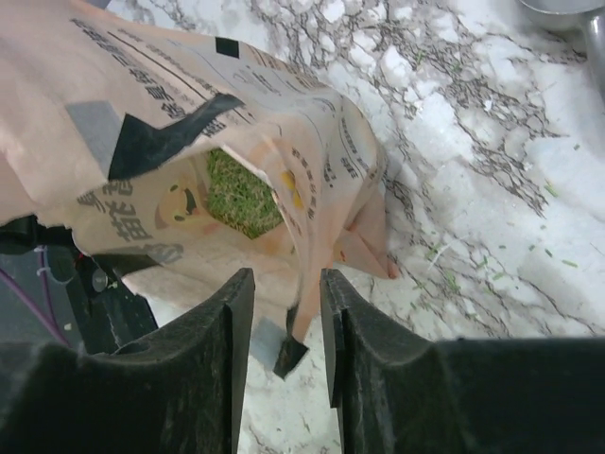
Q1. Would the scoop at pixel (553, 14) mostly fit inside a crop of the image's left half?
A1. no

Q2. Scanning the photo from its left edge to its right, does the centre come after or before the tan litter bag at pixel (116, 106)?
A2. after

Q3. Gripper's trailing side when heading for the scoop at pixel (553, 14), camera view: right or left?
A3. left

